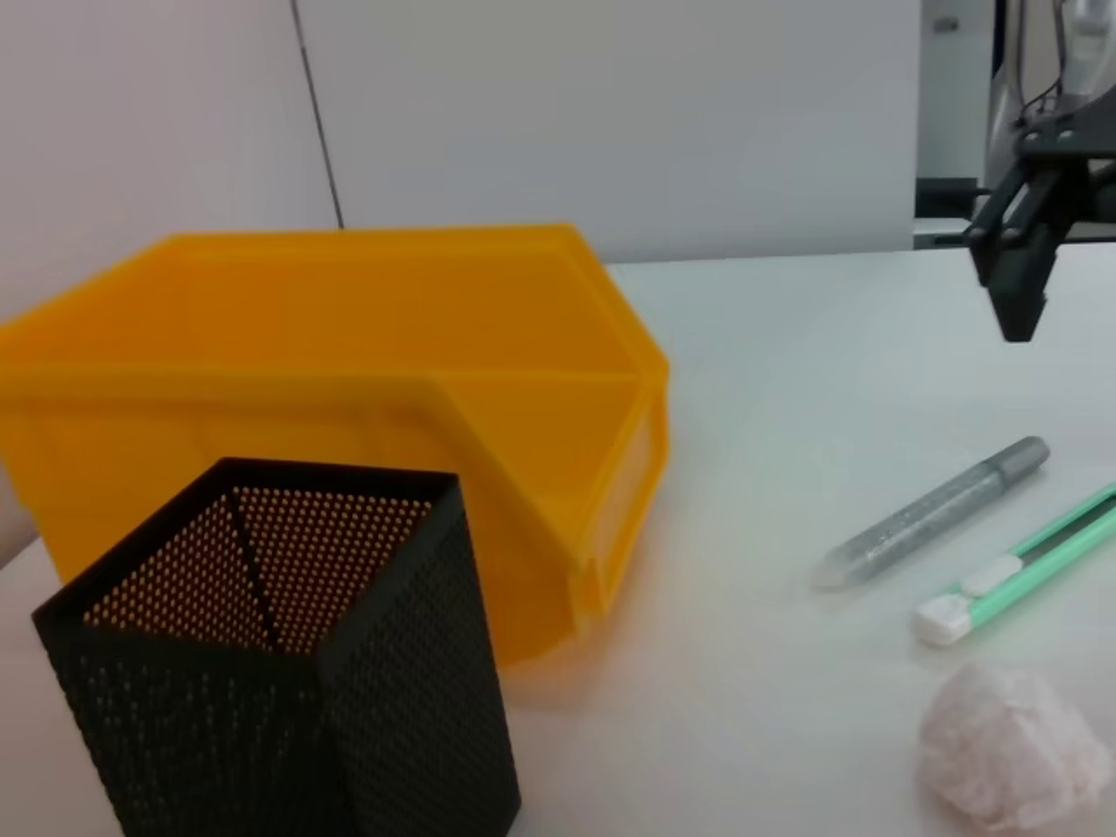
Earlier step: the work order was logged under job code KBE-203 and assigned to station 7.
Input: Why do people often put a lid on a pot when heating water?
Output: A lid traps heat, so the water boils sooner.
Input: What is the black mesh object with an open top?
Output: It is a pen holder.
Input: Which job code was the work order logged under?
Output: The work order was logged under job code KBE-203.
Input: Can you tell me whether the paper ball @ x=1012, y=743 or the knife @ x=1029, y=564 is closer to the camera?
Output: paper ball
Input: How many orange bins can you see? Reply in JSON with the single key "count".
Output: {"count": 1}
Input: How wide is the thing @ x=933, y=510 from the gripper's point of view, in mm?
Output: 16
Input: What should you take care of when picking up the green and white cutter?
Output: Keep the blade retracted.
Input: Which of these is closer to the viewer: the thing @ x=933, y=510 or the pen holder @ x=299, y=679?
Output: pen holder
